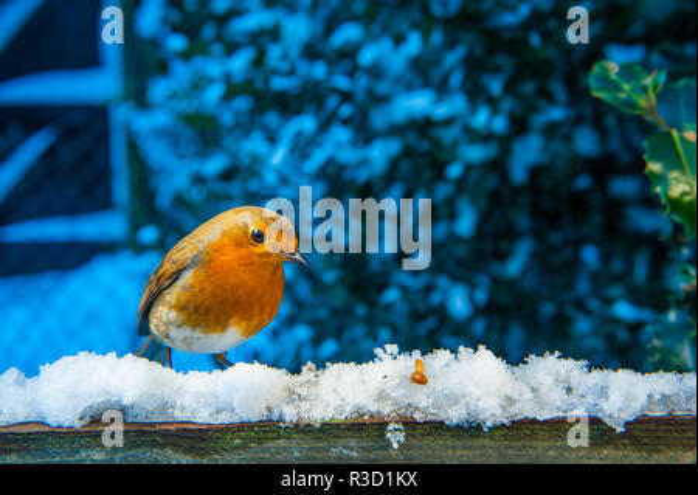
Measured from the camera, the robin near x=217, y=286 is 448 mm away.
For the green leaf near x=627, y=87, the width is 32 mm.
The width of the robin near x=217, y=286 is 61 mm.
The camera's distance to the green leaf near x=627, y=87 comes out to 598 mm.
